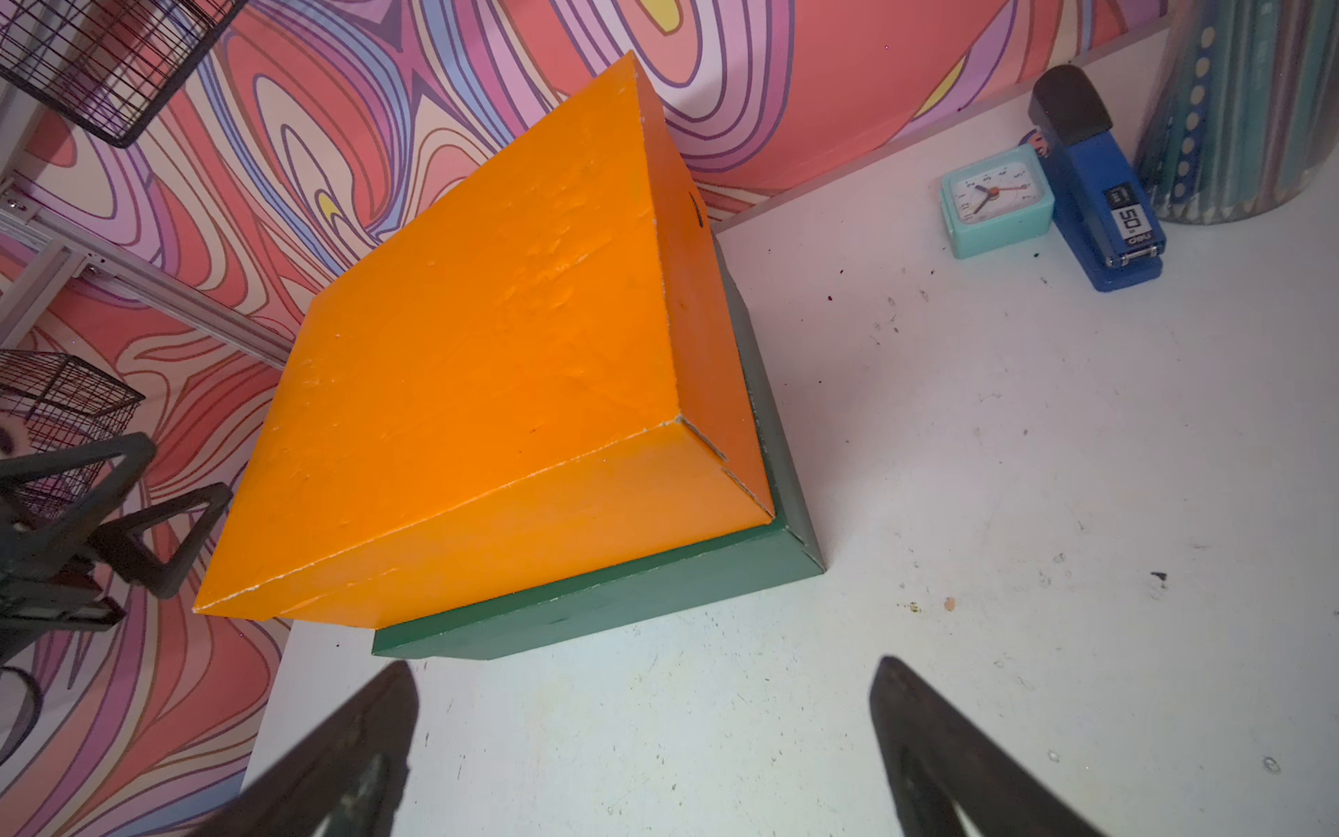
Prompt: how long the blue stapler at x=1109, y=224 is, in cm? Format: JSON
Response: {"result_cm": 16.1}

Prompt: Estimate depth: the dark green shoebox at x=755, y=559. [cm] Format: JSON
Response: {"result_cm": 28.4}

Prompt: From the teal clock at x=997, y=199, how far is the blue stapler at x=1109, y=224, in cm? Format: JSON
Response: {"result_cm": 7.5}

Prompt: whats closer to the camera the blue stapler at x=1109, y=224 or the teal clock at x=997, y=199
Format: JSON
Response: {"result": "blue stapler"}

